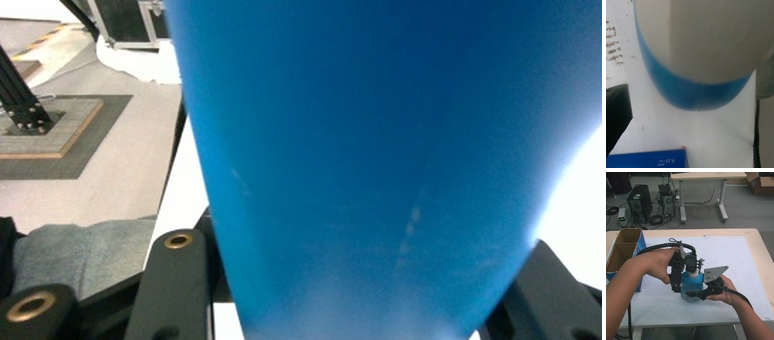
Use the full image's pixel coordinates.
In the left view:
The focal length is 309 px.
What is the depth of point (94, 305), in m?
0.07
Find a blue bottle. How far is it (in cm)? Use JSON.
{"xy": [369, 140], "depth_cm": 4.2}
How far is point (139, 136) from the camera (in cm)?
134.4
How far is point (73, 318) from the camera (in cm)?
6.0
